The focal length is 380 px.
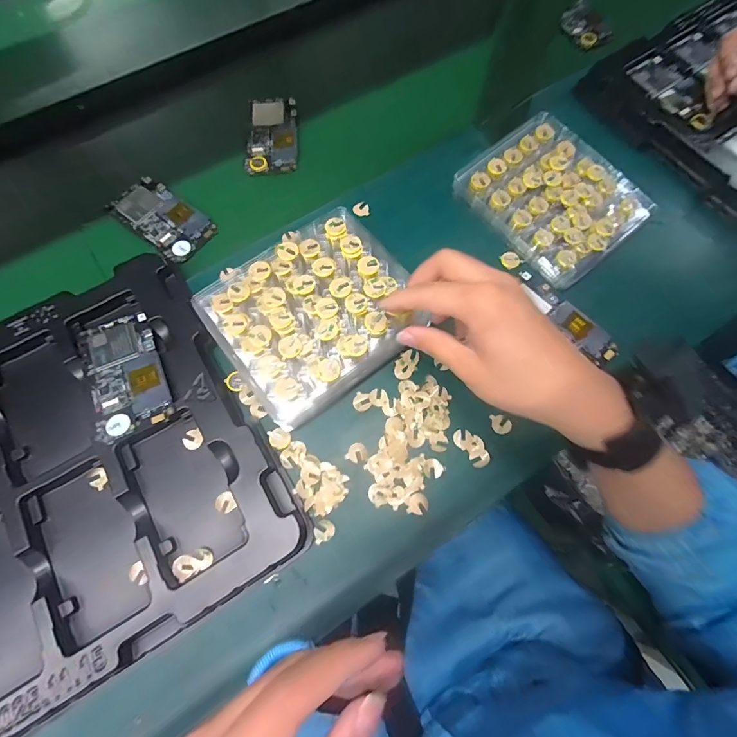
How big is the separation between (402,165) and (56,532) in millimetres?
519

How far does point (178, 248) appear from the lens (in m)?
0.43

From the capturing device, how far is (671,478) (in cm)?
27.3

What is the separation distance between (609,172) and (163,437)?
531 millimetres

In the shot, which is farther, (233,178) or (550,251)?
(233,178)

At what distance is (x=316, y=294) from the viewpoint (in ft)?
1.17

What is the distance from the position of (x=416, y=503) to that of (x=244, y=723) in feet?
0.66

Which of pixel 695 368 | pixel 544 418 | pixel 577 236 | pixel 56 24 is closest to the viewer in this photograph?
pixel 544 418

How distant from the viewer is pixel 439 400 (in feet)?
1.20

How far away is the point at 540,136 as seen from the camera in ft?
1.43

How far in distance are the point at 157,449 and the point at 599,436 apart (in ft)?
1.15

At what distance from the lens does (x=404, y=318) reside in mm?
344

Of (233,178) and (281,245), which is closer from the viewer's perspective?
(281,245)

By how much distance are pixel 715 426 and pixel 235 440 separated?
2.026 feet

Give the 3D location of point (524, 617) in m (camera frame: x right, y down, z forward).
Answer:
(0.165, 0.262, 0.406)

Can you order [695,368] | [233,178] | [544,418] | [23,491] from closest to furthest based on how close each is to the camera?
[544,418]
[23,491]
[233,178]
[695,368]

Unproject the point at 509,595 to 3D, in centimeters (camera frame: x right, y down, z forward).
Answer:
(15.4, 25.0, 42.2)

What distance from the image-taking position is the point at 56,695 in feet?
0.90

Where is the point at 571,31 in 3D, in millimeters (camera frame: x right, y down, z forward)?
(294, -488, 557)

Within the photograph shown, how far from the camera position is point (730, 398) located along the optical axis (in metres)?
0.52

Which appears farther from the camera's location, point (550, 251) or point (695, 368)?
point (695, 368)

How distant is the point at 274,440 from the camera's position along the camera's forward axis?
0.35m

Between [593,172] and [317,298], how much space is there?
0.34 metres
